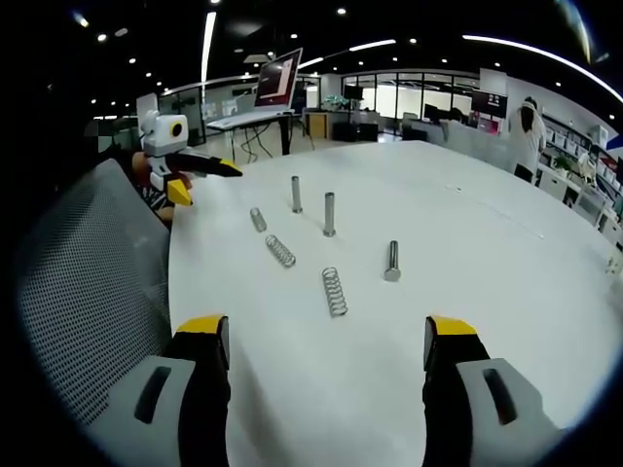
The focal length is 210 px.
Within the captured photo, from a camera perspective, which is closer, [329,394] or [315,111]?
[329,394]

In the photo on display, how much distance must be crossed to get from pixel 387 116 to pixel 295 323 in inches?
233.76

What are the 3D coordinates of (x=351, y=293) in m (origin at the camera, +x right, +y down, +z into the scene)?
(0.032, 0.062, 0.194)

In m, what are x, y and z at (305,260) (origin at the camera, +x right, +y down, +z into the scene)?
(-0.016, 0.035, 0.237)

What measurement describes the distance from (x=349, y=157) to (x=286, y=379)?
0.63m

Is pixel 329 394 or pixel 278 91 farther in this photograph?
pixel 278 91

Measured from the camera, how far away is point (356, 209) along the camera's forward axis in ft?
1.10

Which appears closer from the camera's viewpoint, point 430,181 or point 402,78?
point 430,181

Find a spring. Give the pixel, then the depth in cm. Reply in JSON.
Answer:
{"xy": [333, 290], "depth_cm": 19.8}

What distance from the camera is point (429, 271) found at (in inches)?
8.23

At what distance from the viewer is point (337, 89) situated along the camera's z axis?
515.2 cm

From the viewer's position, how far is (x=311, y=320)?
169 millimetres

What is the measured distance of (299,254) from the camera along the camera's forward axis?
0.25 m

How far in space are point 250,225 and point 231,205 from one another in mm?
96

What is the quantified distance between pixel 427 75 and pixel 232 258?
227.62 inches

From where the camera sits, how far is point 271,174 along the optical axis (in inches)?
20.11

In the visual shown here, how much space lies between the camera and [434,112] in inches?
117.57

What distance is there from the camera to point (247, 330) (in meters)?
0.16
